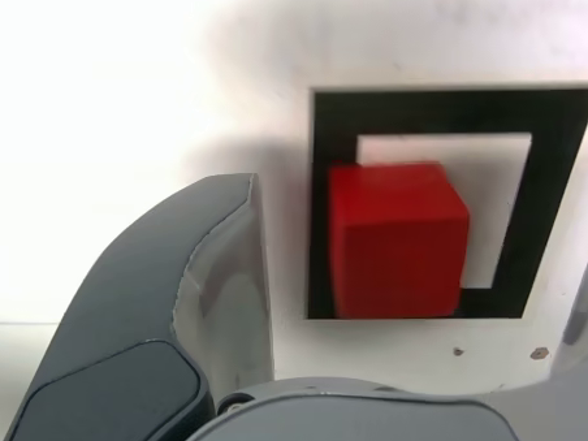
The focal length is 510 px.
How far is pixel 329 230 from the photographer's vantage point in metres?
0.205

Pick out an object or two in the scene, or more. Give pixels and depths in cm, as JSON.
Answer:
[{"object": "red cube", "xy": [397, 238], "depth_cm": 16.5}]

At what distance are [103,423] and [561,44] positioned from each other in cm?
17.5

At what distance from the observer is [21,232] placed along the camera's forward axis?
0.202 meters

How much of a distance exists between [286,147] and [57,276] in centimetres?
11.7

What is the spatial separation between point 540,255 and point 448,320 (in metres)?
0.048

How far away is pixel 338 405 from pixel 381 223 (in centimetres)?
10.6

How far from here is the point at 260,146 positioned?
18.5 cm

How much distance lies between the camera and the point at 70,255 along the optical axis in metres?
0.209

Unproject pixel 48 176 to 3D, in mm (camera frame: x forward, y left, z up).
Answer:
(189, 95, 17)

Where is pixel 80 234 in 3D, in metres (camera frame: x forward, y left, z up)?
(0.204, 0.089, -0.006)

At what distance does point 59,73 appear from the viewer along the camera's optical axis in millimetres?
168

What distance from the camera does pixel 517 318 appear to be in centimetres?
23.4

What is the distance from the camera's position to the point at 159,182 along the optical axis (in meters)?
0.192

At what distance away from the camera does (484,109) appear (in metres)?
0.181

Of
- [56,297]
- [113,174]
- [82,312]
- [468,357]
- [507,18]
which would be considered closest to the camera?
[82,312]

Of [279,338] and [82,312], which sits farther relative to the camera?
[279,338]

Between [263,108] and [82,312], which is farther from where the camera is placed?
[263,108]
